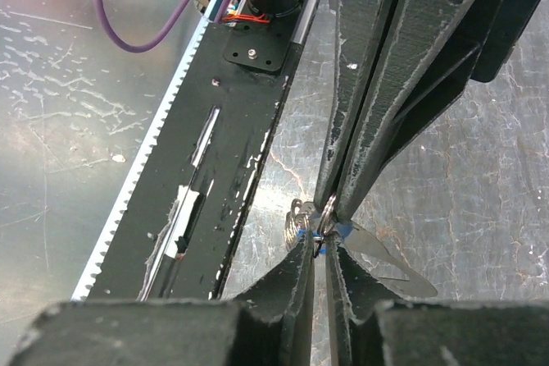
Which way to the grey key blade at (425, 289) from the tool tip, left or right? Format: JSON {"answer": "right"}
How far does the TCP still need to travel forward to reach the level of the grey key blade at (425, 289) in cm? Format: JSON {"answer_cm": 6.6}
